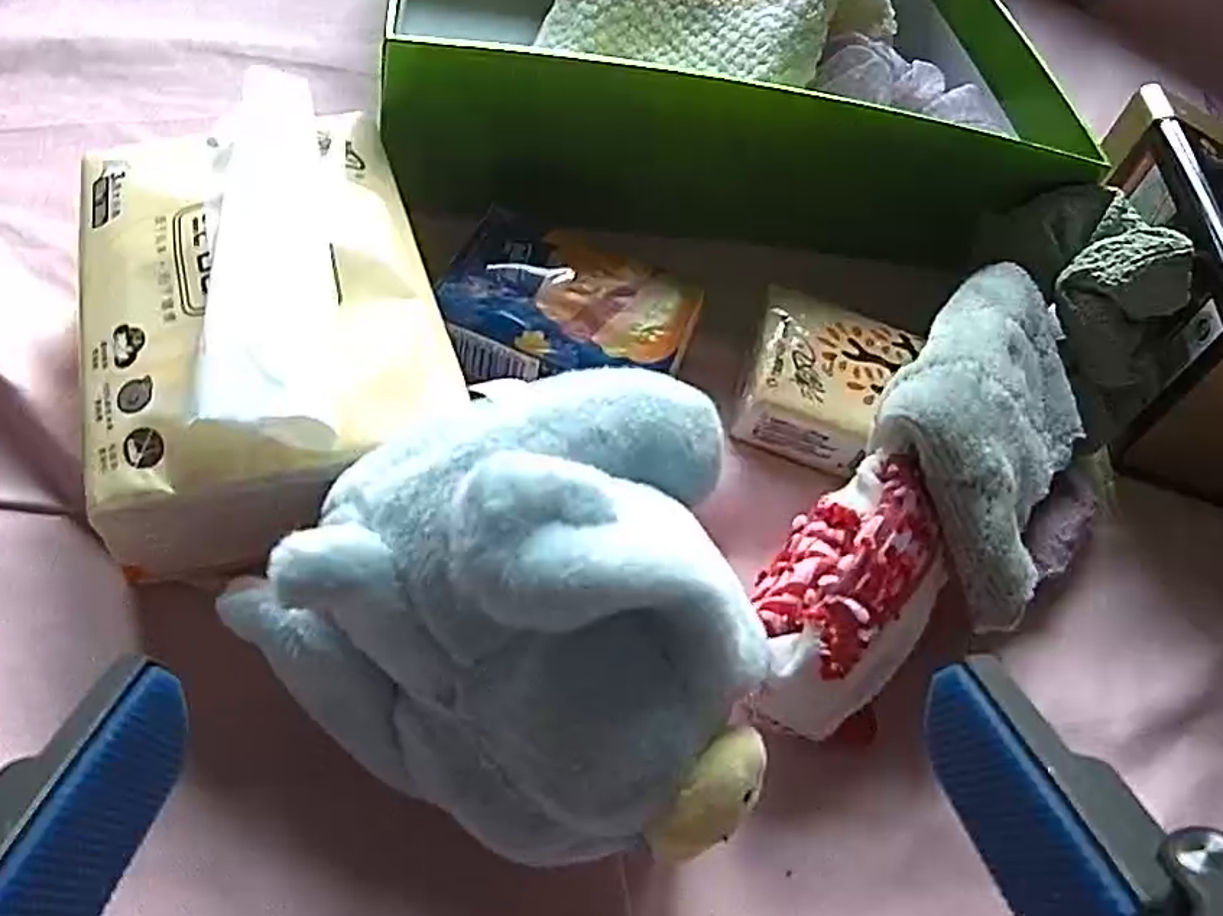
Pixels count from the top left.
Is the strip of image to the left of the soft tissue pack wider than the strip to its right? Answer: no
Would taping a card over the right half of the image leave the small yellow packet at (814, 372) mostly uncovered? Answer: no
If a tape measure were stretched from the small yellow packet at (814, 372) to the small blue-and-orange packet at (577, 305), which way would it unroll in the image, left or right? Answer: left
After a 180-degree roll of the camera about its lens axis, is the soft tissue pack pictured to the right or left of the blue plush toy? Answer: right
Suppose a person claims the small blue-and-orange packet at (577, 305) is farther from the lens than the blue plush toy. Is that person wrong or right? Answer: right
